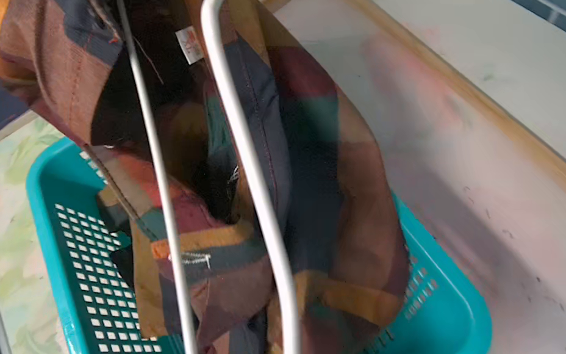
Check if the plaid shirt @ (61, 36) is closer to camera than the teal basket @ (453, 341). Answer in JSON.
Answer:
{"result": true}
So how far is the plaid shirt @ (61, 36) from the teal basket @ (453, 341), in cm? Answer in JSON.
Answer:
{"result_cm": 30.2}
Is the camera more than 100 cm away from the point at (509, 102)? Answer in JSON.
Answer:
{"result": false}
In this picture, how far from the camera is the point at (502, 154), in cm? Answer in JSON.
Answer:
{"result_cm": 44.9}
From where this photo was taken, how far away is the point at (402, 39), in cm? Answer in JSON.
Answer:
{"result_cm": 53.1}
